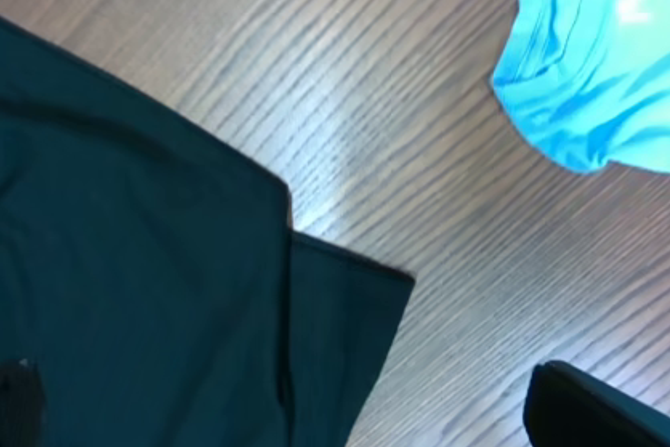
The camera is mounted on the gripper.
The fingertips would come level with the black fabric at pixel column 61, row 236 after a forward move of 26.1 centimeters.
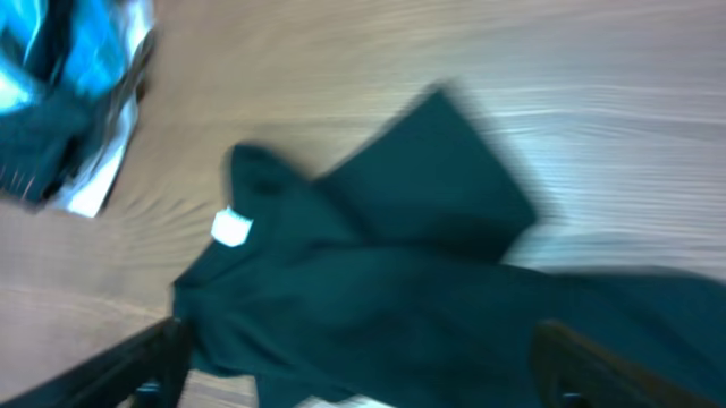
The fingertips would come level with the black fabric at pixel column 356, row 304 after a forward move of 17.4 centimeters.
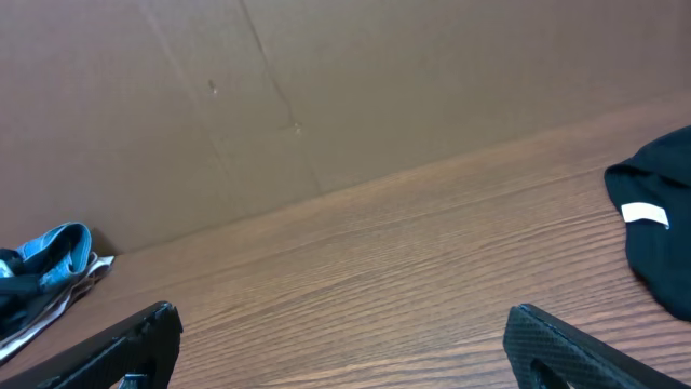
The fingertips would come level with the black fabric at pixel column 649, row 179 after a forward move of 27.6 centimeters.
